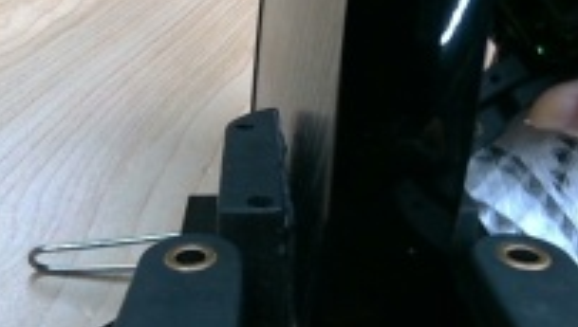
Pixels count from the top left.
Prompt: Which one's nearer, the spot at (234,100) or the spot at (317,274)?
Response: For the spot at (234,100) versus the spot at (317,274), closer to the camera is the spot at (317,274).

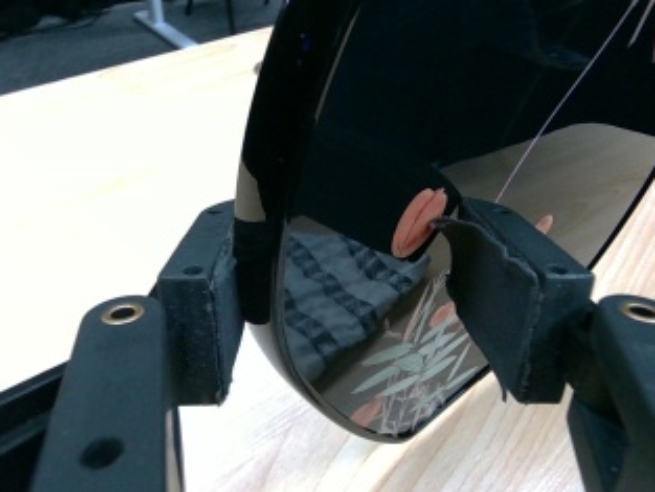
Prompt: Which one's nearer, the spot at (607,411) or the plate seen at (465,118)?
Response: For the spot at (607,411) versus the plate seen at (465,118), closer to the camera is the spot at (607,411).

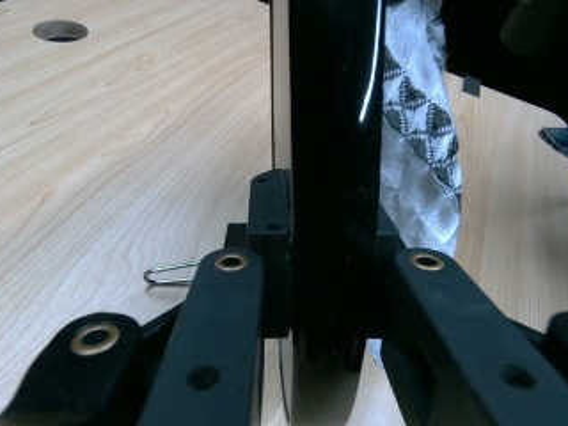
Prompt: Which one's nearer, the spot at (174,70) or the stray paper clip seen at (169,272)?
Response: For the spot at (174,70) versus the stray paper clip seen at (169,272), closer to the camera is the stray paper clip seen at (169,272).

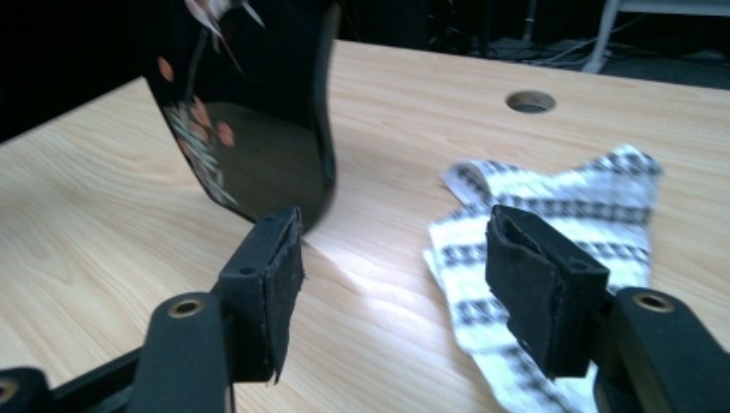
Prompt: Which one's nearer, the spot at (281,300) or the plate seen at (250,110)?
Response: For the spot at (281,300) versus the plate seen at (250,110), closer to the camera is the spot at (281,300).

